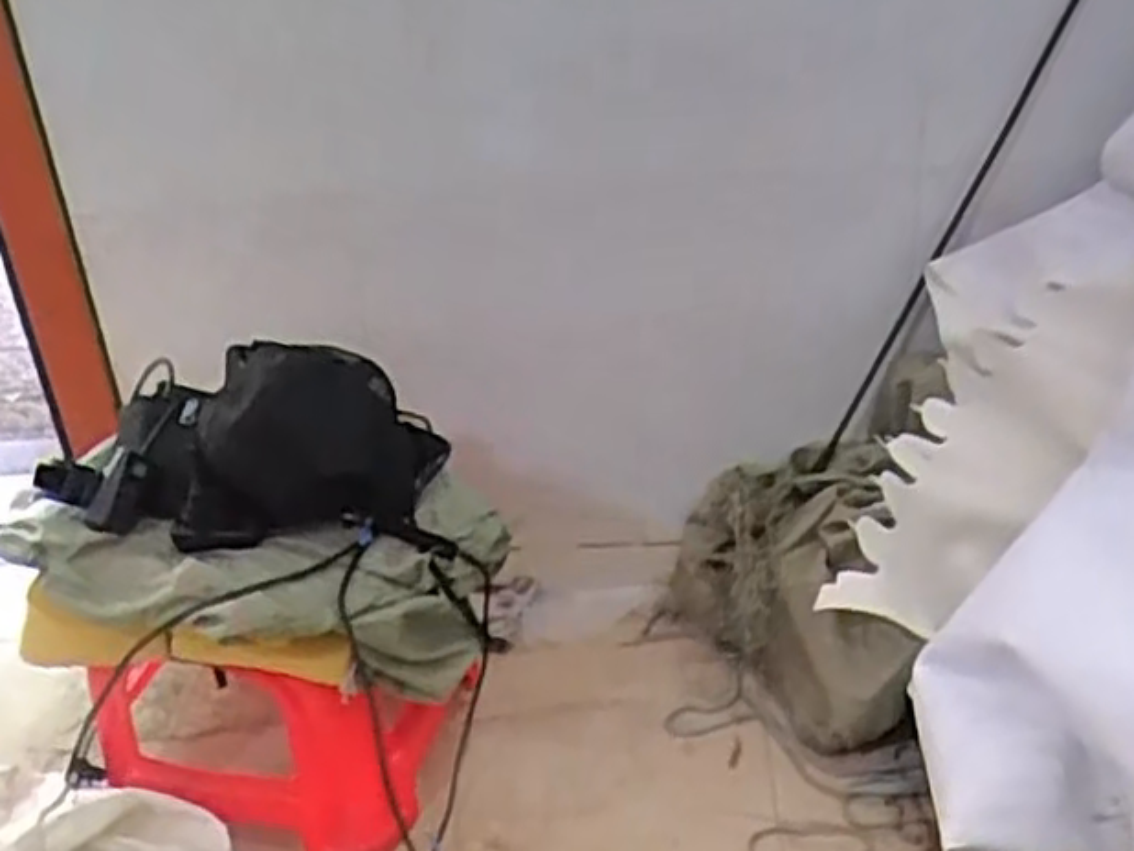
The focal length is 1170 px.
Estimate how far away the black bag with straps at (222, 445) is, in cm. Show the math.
Opposite edges: (32, 483), (446, 442)
Actual size ≈ 35.4 cm
Size in the image = √((446 - 32)² + (483 - 442)²) = 416 px
Distance from the camera = focal length · actual size / size in the image = 1170 · 35.4 / 416 = 99.6 cm
